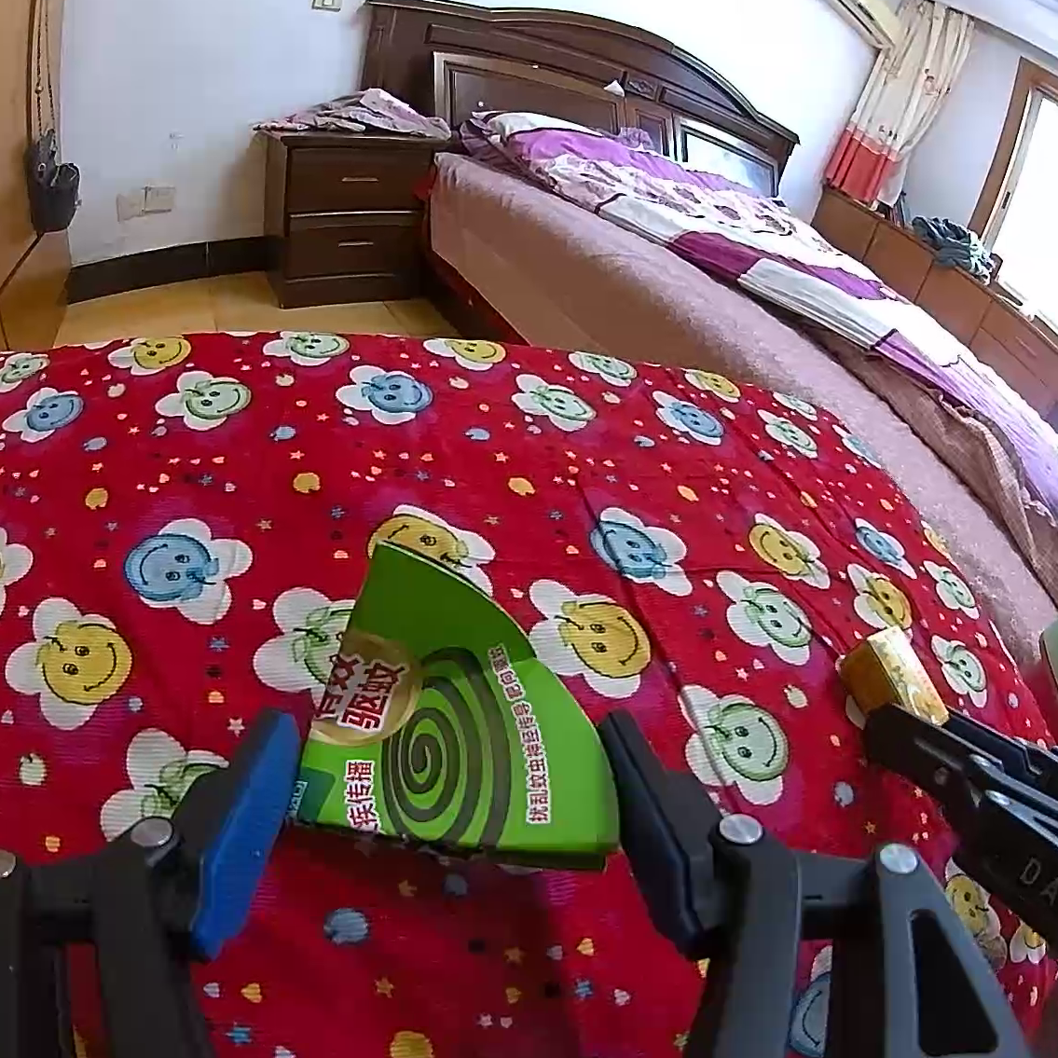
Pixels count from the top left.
1. How broad is the torn green mosquito-coil box?
About 5.8 centimetres.
2. Distance of the torn green mosquito-coil box at (459, 738) relative to the red smiley tablecloth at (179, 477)?
About 12.9 centimetres.
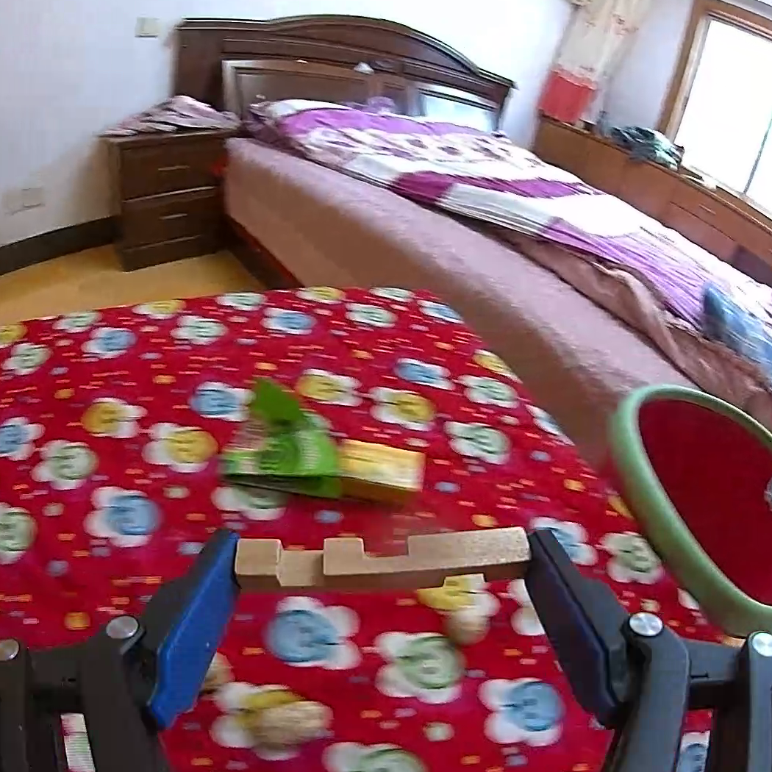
3. How broad is the small yellow box?
About 3.1 centimetres.
4. Distance of the small yellow box at (382, 471) relative to the notched wooden block at (382, 561)?
About 13.4 centimetres.
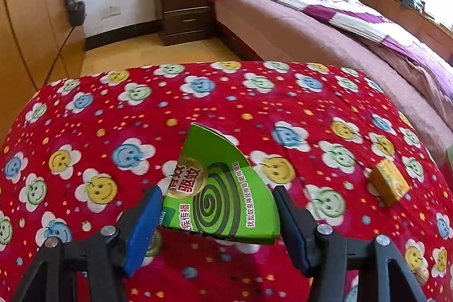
5. Distance of the purple patterned quilt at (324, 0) relative to the small yellow box at (388, 185)?
About 162.0 centimetres.
